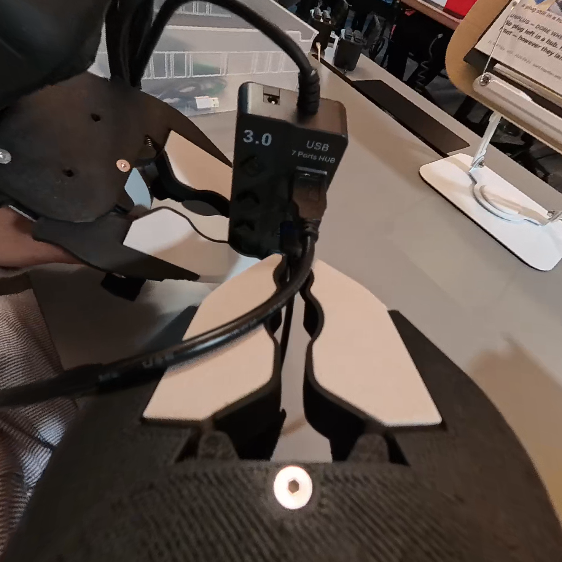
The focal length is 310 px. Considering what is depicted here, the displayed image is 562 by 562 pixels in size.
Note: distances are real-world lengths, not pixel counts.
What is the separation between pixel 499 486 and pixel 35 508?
0.079 metres

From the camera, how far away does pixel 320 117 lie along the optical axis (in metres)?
0.119

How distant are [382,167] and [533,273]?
24.3 centimetres

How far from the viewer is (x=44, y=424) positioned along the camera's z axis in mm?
276

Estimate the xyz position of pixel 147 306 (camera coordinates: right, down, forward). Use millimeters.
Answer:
(-102, 19, 243)

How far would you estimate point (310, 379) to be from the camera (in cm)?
7.4

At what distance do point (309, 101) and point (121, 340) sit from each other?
0.198 m

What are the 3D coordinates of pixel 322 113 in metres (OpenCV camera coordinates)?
(0.017, -0.067, 0.120)

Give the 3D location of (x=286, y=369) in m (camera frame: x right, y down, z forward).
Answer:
(0.005, 0.068, 0.238)

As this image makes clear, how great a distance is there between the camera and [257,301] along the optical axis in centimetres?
10.1

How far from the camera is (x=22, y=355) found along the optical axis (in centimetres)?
28.7

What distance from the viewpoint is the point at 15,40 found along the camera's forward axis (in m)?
0.066

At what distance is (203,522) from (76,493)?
0.080 feet

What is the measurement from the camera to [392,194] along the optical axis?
16.12 inches

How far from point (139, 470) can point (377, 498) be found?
0.042 m

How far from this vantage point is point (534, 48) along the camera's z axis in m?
0.306

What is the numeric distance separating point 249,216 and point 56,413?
0.268 m

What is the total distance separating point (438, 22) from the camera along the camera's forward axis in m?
1.513
